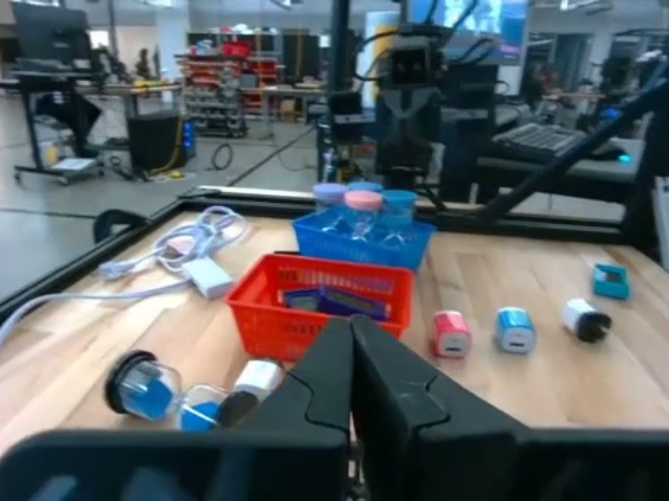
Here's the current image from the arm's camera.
Q: what is distance of point x=50, y=24 to the camera
A: 136.4 in
Q: So how far away from us is point x=344, y=208 in this picture?
A: 21.8 in
Q: Point x=131, y=56 is how far from point x=580, y=476?
A: 215.4 in
Q: i need the depth for point x=580, y=476
A: 1.4 in
Q: Depth reading at point x=659, y=334?
A: 18.3 in
Q: How far away does point x=119, y=188 sit from the point where this was shot?
A: 157.0 in
Q: how far is point x=659, y=334 from point x=50, y=24 in real life
A: 173.1 in
Q: How far off is point x=131, y=56 from whoever took this picture?
A: 181.9 in
